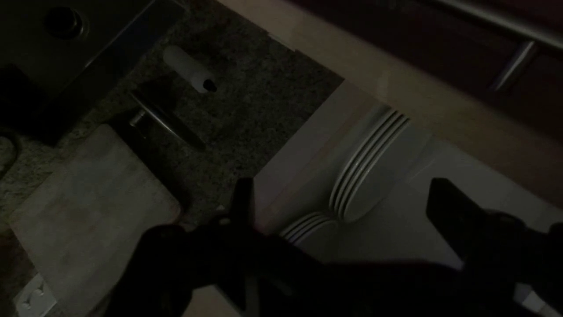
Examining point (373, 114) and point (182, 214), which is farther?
point (182, 214)

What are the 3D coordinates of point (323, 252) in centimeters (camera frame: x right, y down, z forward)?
(7.3, 17.3, 59.6)

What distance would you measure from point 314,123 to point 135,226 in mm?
558

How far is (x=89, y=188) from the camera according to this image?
0.861 meters

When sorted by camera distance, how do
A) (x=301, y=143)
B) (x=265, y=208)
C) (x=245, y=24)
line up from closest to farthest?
(x=265, y=208) < (x=301, y=143) < (x=245, y=24)

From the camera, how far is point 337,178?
0.512 metres

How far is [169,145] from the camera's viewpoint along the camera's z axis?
912 mm

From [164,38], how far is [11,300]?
82.9cm

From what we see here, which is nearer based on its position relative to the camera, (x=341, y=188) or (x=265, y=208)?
(x=265, y=208)

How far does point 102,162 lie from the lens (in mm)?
876

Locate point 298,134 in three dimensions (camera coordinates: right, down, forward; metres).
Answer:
(0.023, -0.039, 0.502)

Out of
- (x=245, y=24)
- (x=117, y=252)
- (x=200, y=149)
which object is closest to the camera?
(x=200, y=149)

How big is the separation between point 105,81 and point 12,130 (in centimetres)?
24.7

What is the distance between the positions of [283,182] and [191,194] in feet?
1.479

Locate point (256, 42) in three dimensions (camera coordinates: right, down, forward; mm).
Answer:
(-82, -349, 960)

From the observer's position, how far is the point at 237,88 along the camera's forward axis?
918 mm

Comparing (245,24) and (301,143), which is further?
(245,24)

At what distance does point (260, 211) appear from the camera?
455 mm

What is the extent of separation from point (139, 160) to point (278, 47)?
1.627 feet

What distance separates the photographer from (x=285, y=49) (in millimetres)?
922

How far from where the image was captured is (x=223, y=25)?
100.8cm

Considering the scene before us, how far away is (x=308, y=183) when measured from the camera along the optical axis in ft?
1.509

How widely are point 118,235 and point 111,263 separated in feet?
0.221
